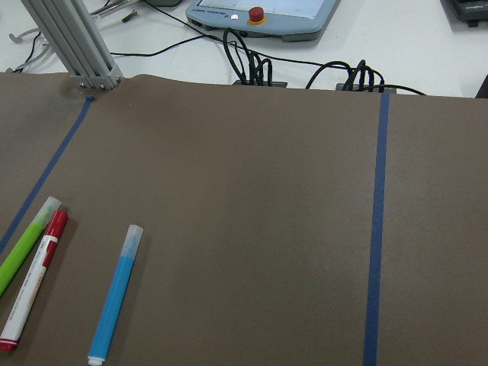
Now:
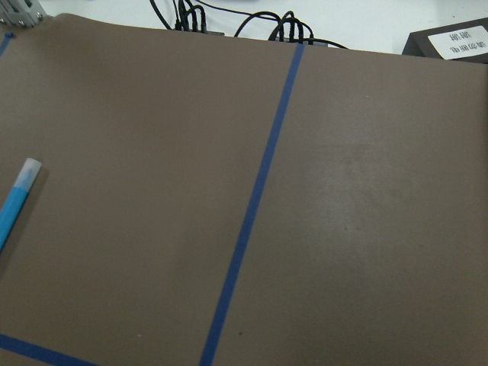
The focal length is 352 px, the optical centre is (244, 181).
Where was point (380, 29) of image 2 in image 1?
[442, 70]
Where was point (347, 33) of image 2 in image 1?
[410, 76]
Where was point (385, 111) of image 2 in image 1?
out of view
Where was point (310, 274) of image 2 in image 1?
out of view
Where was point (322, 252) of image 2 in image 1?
out of view
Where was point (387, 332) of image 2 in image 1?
out of view
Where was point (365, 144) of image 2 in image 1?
out of view
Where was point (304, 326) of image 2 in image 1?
out of view
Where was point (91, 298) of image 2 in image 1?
out of view
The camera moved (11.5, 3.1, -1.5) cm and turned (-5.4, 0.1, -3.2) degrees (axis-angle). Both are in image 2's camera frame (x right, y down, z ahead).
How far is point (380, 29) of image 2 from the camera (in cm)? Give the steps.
Same point in image 1: (442, 70)
Lens distortion: small
Without the rotation = (442, 70) rotated by (5.4, -0.1, 3.2) degrees = (455, 44)
Disparity in x = 455 − 380 = 75 px
Pixels from centre = 455 − 244 = 211 px
Depth = (focal length × move right − pixels from centre × move ahead) ÷ disparity = (352 × 11.5 − 211 × (-1.5)) ÷ 75 = (4048 − (-316.5)) ÷ 75 = 4364.5 ÷ 75 = 58.2 cm
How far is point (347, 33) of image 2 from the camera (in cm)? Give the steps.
Same point in image 1: (410, 76)
Lens distortion: small
Without the rotation = (410, 76) rotated by (5.4, -0.1, 3.2) degrees = (421, 49)
Disparity in x = 421 − 347 = 74 px
Pixels from centre = 421 − 244 = 177 px
Depth = (focal length × move right − pixels from centre × move ahead) ÷ disparity = (352 × 11.5 − 177 × (-1.5)) ÷ 74 = (4048 − (-265.5)) ÷ 74 = 4313.5 ÷ 74 = 58.3 cm
